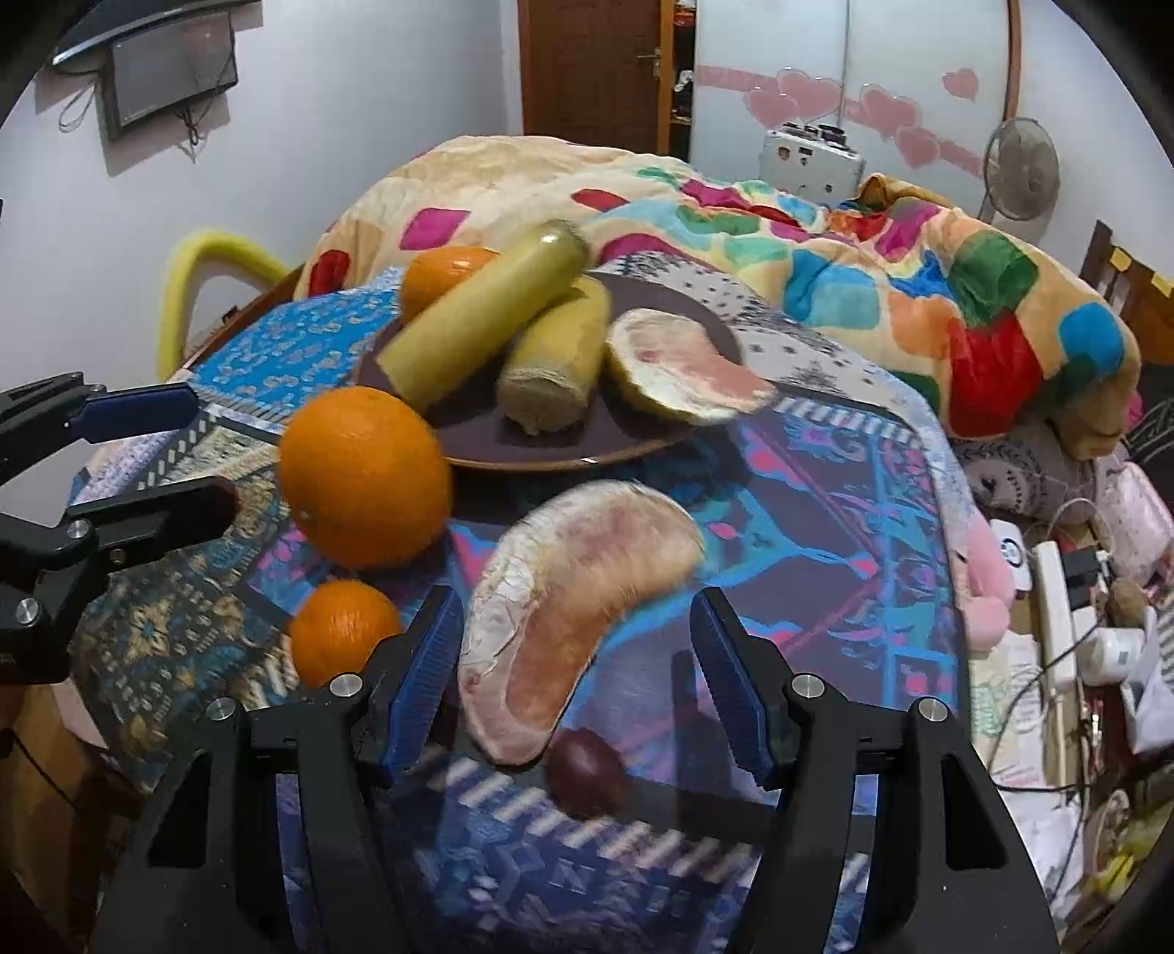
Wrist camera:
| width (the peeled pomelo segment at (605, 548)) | 4 centimeters |
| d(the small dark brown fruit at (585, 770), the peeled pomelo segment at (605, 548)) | 6 centimeters |
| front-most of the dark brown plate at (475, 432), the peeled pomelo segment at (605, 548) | the peeled pomelo segment |
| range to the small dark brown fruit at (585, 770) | 10 centimeters |
